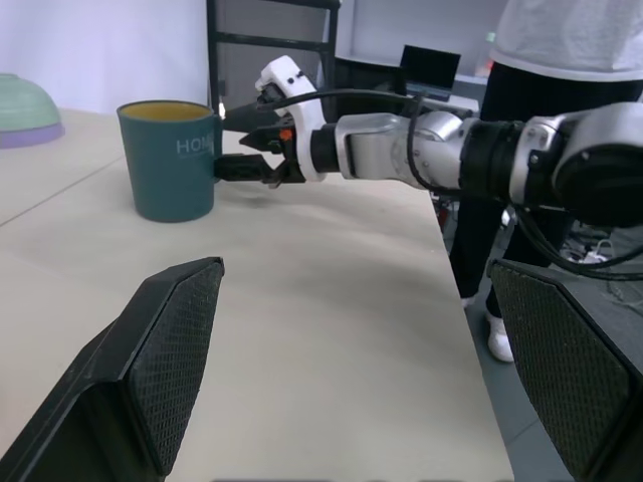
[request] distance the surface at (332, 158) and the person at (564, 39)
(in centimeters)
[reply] 78.1 centimeters
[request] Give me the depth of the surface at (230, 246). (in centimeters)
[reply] 34.4 centimeters
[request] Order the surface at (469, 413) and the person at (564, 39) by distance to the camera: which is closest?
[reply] the surface at (469, 413)
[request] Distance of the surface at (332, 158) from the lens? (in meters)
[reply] 0.373 meters
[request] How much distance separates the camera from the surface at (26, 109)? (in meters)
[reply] 0.509 meters
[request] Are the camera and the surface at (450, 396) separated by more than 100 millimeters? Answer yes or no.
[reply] yes
